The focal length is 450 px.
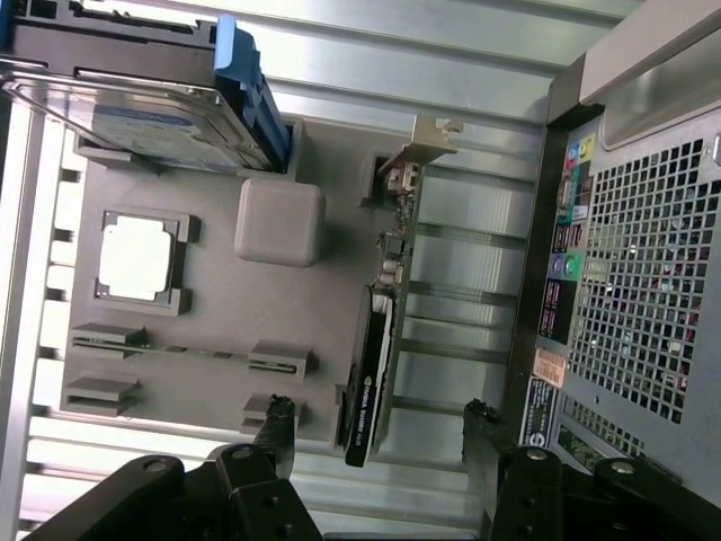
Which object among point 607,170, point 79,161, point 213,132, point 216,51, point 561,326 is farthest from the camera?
point 79,161

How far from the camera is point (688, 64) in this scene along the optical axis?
0.647ft

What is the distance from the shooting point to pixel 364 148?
0.294 meters

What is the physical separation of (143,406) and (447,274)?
8.77 inches

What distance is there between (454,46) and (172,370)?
0.287m

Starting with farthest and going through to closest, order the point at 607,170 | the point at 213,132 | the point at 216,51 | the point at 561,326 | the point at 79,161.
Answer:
the point at 79,161
the point at 561,326
the point at 607,170
the point at 213,132
the point at 216,51

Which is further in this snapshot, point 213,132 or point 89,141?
point 89,141

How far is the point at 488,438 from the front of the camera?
12.6 centimetres

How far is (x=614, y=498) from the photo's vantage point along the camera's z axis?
9.5 cm

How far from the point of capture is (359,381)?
0.726 ft

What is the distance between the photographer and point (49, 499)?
30.3 cm

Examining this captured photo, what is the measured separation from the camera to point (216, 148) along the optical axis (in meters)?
0.216

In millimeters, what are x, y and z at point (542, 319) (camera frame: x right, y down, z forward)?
(117, 28, 282)

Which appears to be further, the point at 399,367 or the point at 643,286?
the point at 399,367

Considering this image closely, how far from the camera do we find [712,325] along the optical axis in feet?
0.505

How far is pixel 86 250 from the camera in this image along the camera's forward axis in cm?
28.7

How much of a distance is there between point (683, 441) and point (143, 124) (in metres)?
0.247

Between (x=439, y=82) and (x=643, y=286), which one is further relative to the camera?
(x=439, y=82)

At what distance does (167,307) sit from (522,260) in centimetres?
23.6

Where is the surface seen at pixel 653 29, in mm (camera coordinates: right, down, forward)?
(126, -105, 187)

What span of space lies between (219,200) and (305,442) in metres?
0.174

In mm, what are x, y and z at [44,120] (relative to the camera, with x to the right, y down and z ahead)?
(-210, -104, 293)

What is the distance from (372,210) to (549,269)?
4.73 inches
